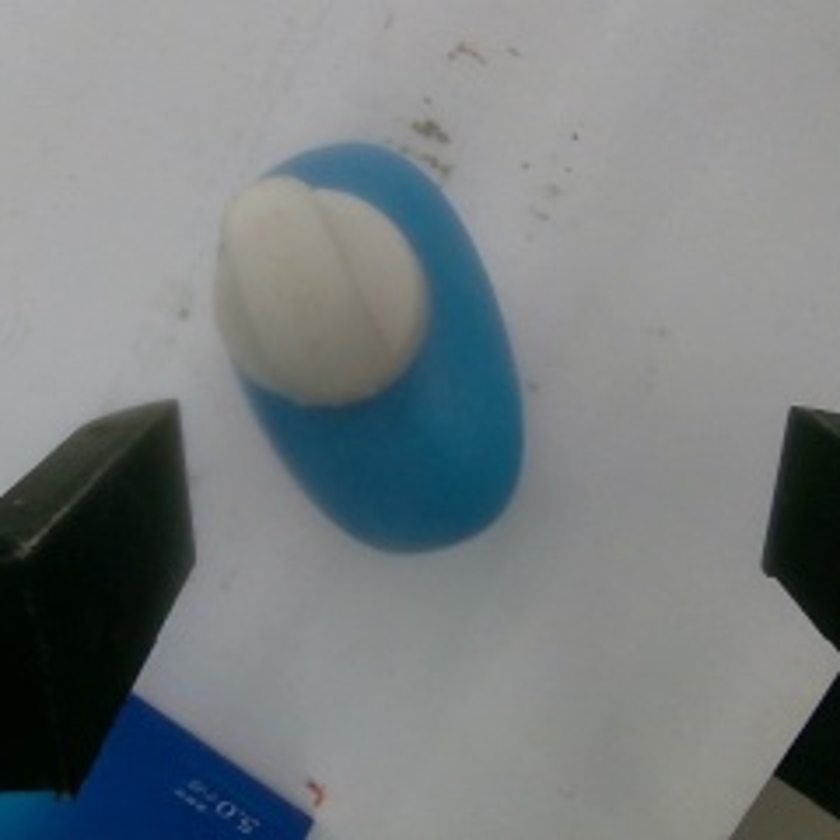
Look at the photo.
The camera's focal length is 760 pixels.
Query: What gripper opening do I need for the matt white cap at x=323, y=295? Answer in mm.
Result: 32 mm
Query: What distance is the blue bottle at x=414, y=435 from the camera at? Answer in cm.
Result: 13.5 cm
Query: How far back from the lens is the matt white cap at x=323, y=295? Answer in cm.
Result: 11.0 cm
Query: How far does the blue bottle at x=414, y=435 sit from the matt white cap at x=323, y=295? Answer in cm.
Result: 3.5 cm
